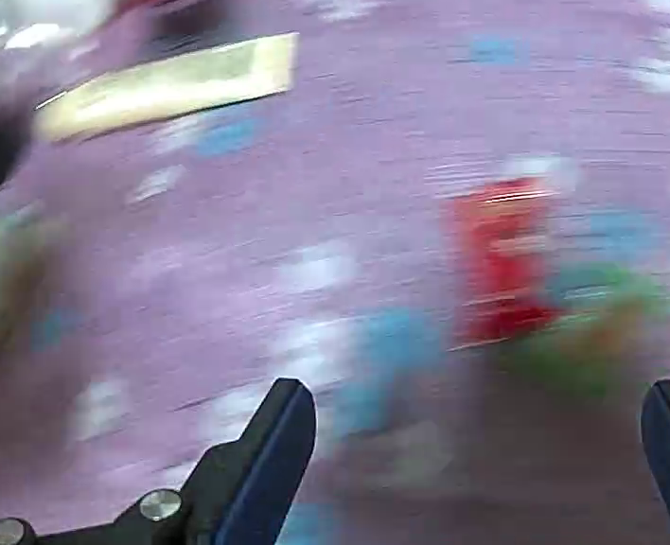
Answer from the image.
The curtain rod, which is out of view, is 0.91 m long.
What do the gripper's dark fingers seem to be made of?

Hard plastic

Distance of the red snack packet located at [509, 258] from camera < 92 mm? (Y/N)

N

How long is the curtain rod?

0.91 m

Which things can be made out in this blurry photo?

Gripper fingers, a red packet, a pale yellow strip, a blurry green and orange item

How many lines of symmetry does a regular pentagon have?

A regular pentagon has five lines of symmetry.

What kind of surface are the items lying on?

A purple surface with blue and white patches

